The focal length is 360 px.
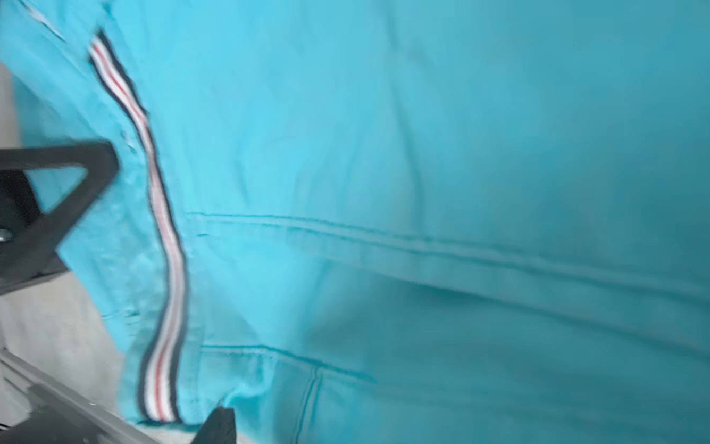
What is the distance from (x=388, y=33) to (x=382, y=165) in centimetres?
3.0

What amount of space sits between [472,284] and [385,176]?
0.111 ft

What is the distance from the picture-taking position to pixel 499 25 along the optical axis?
0.081 meters

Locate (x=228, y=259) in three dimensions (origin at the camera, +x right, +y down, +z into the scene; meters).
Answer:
(-0.047, 0.013, 0.126)

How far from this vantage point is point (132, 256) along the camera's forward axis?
0.160 metres

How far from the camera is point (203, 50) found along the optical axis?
11.4 centimetres

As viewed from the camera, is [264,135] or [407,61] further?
[264,135]

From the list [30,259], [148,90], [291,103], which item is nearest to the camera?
[291,103]

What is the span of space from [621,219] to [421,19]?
59 millimetres

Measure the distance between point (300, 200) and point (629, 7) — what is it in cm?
8.2

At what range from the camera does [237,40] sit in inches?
4.22

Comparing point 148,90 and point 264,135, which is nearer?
point 264,135

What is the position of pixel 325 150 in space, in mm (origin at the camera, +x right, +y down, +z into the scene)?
(-9, -19, 101)

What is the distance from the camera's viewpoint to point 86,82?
0.487ft

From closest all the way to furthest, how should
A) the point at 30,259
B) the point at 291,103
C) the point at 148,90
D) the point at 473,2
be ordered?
the point at 473,2, the point at 291,103, the point at 148,90, the point at 30,259

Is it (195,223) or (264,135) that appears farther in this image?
(195,223)

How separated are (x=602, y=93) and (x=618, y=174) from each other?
1.6 cm

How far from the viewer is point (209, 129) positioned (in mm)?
119

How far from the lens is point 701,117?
7.2 cm

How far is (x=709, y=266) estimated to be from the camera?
0.256 ft

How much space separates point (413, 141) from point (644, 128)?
43 mm

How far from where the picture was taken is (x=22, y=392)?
46.8 cm

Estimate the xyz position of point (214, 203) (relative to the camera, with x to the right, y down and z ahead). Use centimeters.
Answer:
(-5.2, -0.6, 12.5)
